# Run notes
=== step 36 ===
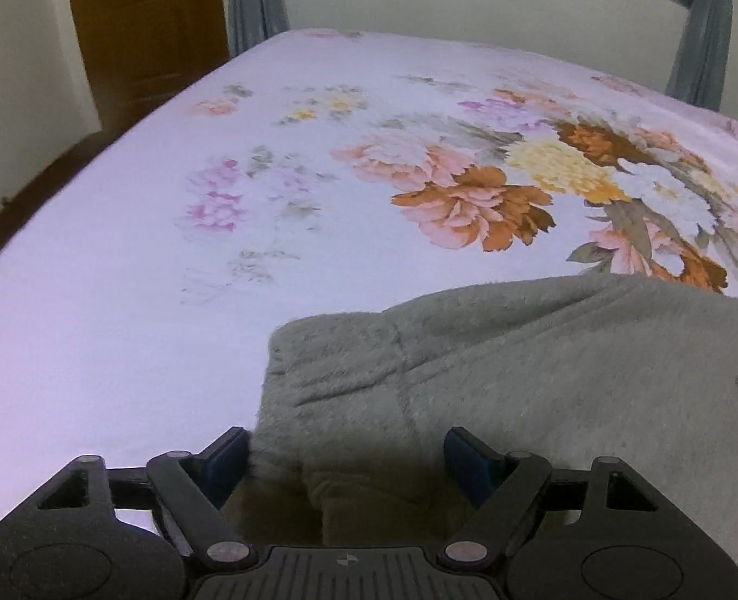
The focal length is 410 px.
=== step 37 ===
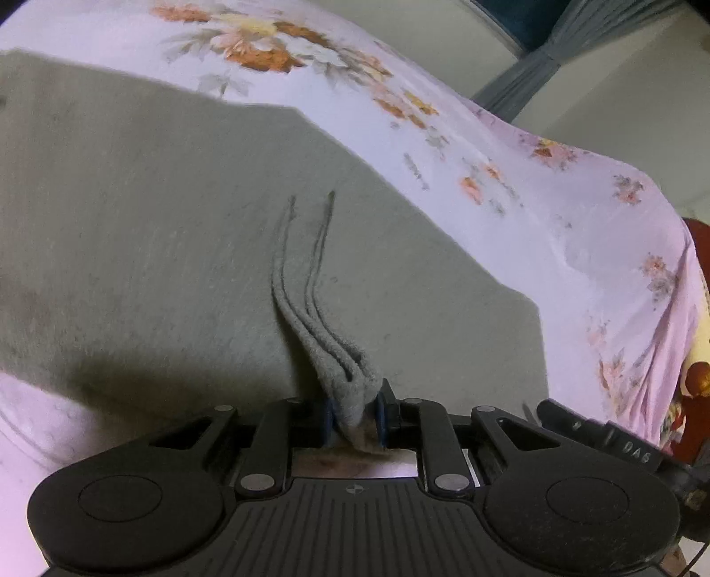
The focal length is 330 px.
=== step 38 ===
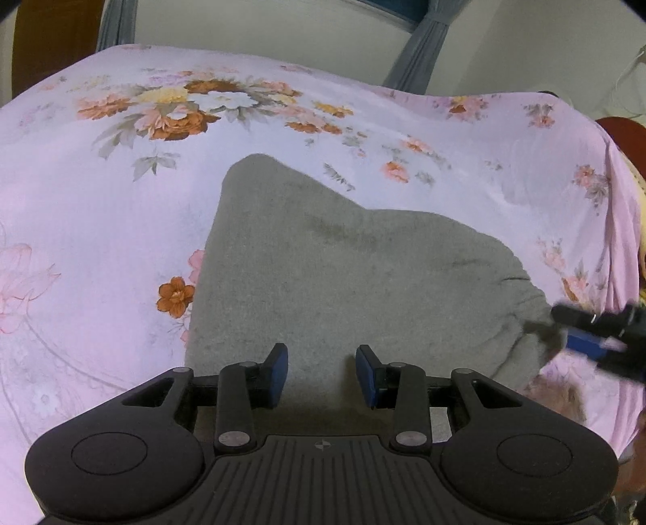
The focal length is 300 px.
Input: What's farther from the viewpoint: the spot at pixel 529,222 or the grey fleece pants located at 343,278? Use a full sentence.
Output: Between the spot at pixel 529,222 and the grey fleece pants located at 343,278, the more distant from the lens is the spot at pixel 529,222.
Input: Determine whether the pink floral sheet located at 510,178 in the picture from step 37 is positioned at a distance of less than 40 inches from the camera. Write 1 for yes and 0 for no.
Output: 1
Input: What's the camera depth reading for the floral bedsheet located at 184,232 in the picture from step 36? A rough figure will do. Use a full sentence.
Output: As far as I can tell, the floral bedsheet located at 184,232 in the picture from step 36 is 9 inches from the camera.
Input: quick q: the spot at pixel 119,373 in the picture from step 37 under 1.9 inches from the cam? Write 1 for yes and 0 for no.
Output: 0
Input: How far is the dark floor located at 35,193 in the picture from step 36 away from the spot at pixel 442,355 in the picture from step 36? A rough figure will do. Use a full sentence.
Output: Going straight from the dark floor located at 35,193 in the picture from step 36 to the spot at pixel 442,355 in the picture from step 36 covers 82 inches.
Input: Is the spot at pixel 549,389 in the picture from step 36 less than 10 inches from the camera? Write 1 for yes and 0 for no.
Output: 1
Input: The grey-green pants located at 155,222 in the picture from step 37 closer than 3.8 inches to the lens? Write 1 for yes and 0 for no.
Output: 0
